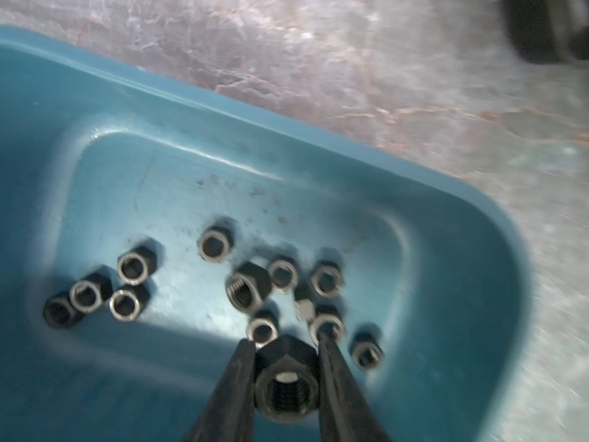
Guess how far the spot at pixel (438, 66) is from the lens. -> 0.147 m
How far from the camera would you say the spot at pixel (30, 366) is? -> 0.125 m
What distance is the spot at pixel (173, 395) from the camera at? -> 0.149 m
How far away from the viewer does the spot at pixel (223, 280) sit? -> 0.150 m
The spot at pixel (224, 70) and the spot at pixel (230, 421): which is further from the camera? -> The spot at pixel (224, 70)
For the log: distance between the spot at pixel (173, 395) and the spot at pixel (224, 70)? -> 0.183 m
